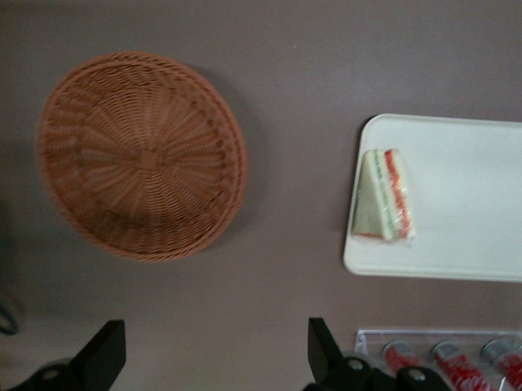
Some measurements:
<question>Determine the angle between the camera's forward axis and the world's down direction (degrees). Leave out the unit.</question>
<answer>14</answer>
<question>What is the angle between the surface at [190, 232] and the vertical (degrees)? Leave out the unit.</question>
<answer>37</answer>
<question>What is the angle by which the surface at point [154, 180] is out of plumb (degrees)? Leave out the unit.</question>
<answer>88</answer>
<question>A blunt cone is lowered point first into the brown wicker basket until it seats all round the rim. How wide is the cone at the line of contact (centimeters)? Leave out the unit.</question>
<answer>27.5</answer>
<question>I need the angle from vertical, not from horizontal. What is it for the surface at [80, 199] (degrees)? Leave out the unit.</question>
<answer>57</answer>
